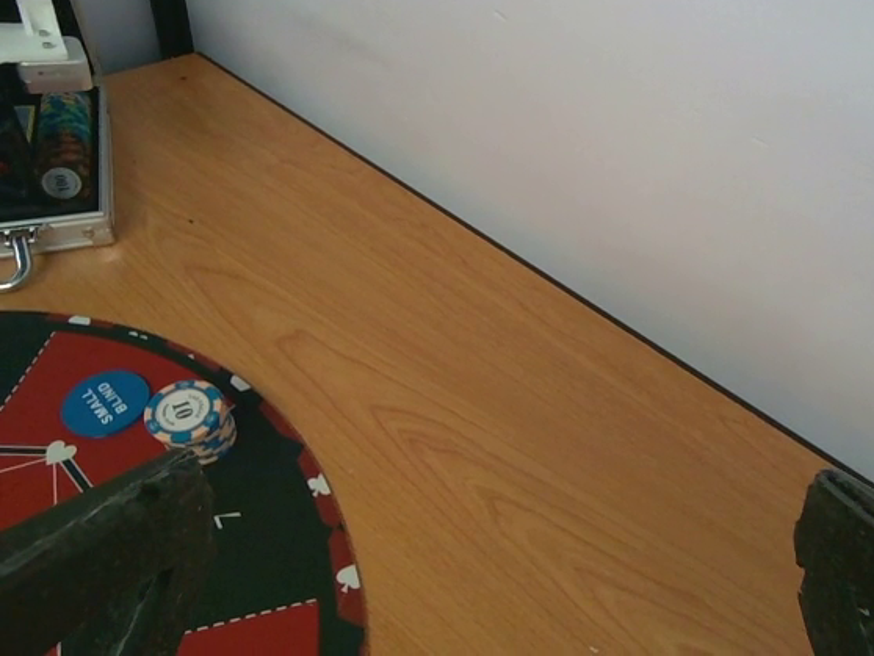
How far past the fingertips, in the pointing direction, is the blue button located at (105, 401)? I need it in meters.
0.231 meters.

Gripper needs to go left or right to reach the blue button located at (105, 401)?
Left, that's it.

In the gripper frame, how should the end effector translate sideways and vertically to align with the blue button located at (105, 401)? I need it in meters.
Move the gripper 0.255 meters left and 0.175 meters down.

